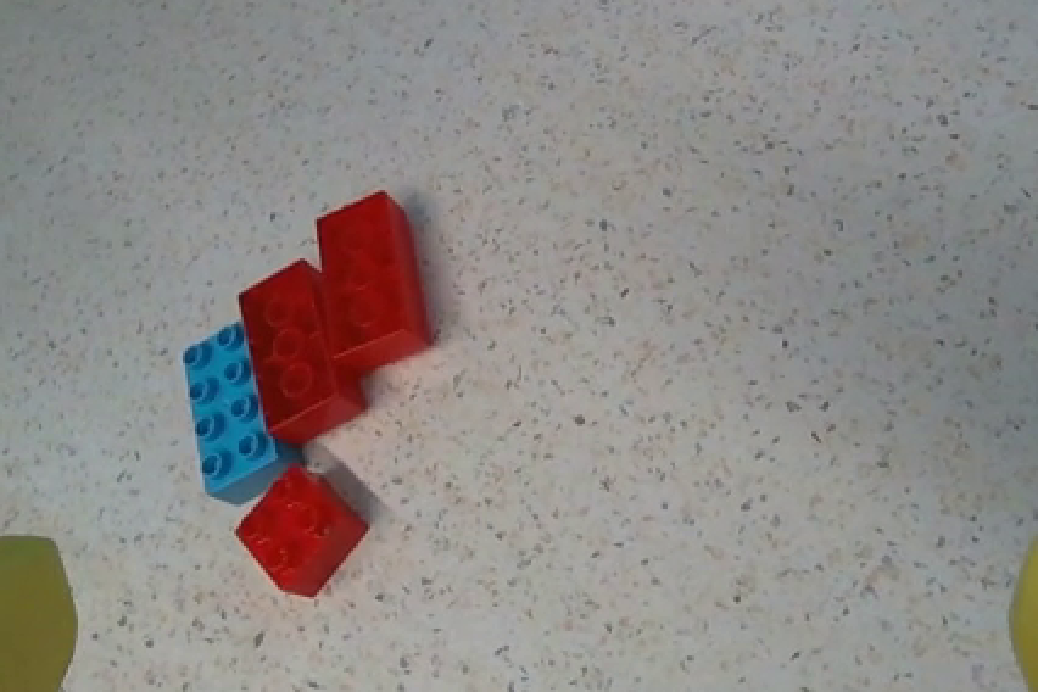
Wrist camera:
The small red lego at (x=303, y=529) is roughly 0.033 metres across.
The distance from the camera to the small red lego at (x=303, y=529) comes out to 0.320 metres.
